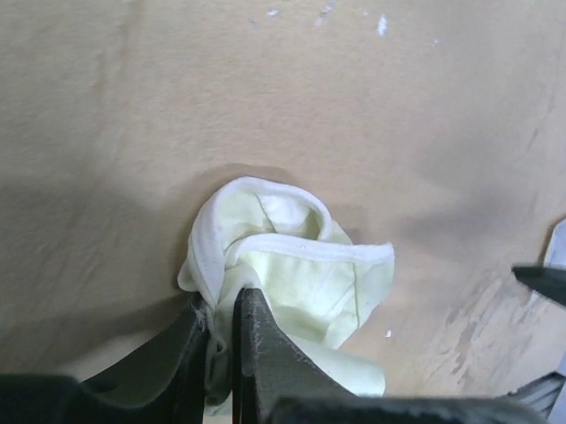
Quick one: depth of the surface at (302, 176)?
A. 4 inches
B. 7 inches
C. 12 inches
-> B.
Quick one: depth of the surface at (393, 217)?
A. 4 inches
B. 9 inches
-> B.
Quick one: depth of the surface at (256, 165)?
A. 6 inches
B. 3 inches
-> A.
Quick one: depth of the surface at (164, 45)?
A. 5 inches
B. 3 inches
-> A.
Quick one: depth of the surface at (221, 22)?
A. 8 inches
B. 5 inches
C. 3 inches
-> B.
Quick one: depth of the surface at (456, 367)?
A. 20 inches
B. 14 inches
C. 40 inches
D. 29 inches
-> B.
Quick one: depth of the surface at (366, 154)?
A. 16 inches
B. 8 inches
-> B.
